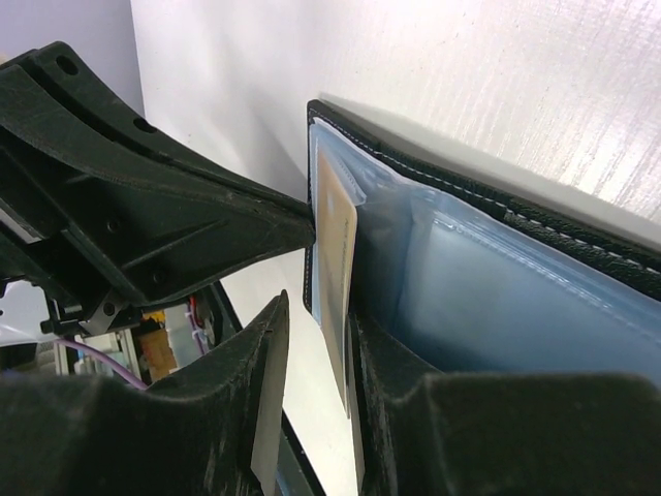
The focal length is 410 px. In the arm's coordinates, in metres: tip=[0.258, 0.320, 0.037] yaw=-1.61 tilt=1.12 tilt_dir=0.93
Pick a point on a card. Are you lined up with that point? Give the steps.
Card: at (336, 238)
Spot straight below the gripper: (331, 299)
Offset right in the picture ~ 0.005 m
Offset up in the picture ~ 0.026 m
Picture right, in the arm's axes = (cos(yaw), sin(yaw)) = (cos(-1.61), sin(-1.61)) = (-0.039, -0.999)
Picture up, in the arm's axes = (-sin(yaw), cos(yaw)) = (0.999, -0.039)
Move = offset right * picture right + offset up * picture up = 0.005 * (-0.039, -0.999) + 0.026 * (0.999, -0.039) = (0.026, -0.006) m
New position = tip + move = (0.258, 0.320) + (0.026, -0.006) = (0.284, 0.314) m
Distance to move = sqrt(0.026**2 + (-0.006)**2) = 0.027 m
Lined up (within 0.02 m)? 0.027 >= 0.02, so no
